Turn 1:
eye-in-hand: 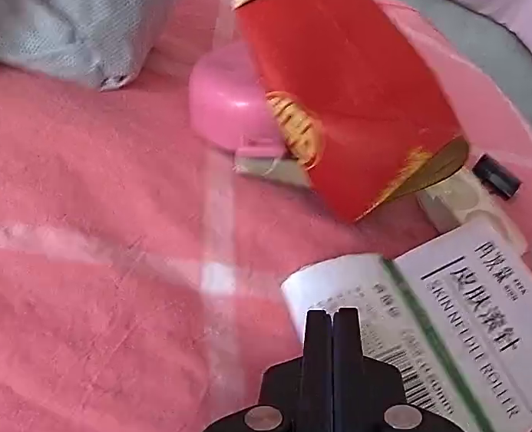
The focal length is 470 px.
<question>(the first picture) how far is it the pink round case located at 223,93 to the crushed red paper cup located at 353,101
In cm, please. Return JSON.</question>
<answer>{"value_cm": 4.7}</answer>
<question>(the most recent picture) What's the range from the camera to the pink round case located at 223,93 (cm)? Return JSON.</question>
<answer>{"value_cm": 16.4}</answer>
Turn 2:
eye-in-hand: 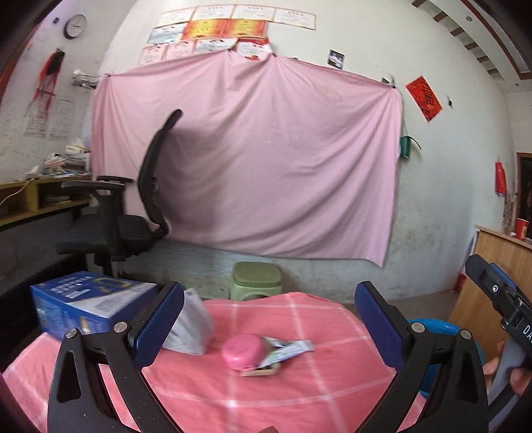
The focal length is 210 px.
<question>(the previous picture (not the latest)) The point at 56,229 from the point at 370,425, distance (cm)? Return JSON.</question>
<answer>{"value_cm": 9.8}</answer>
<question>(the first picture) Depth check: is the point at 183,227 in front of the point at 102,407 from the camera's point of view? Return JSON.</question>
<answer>{"value": false}</answer>
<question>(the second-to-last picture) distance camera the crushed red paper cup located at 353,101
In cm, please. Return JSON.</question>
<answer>{"value_cm": 14.6}</answer>
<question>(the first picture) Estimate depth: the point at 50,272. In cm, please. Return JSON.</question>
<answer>{"value_cm": 11.8}</answer>
